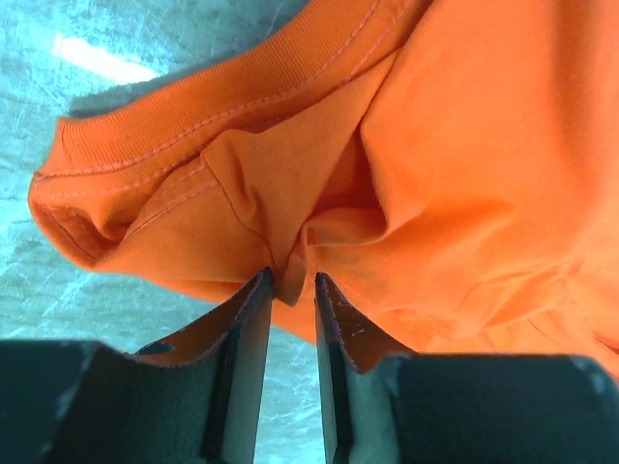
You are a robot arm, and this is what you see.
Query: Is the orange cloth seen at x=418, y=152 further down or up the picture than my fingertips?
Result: In the picture, the orange cloth seen at x=418, y=152 appears further up.
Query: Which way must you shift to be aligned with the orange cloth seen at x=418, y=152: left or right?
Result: That's right.
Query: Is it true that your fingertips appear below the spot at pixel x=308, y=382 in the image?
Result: No.
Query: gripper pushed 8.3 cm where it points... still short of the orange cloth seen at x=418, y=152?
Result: No
